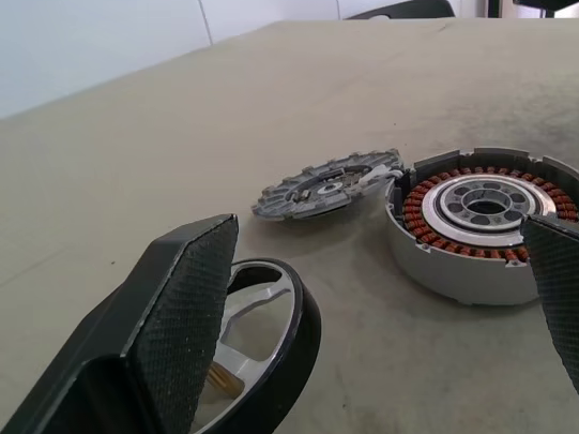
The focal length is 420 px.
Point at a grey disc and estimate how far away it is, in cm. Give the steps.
Pixel: (326, 186)
Opposite edges: (252, 209), (402, 164)
Size in pixels = sqrt((402 - 252)^2 + (209 - 164)^2) = 157 px
Real size: about 8.7 cm
Depth = focal length * real size / size in pixels = 420 * 8.7 / 157 = 23.3 cm
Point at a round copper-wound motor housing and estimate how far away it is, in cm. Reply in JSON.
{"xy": [457, 208], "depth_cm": 19.7}
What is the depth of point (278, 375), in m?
0.12
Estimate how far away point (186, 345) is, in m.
0.07
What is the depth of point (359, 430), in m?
0.13
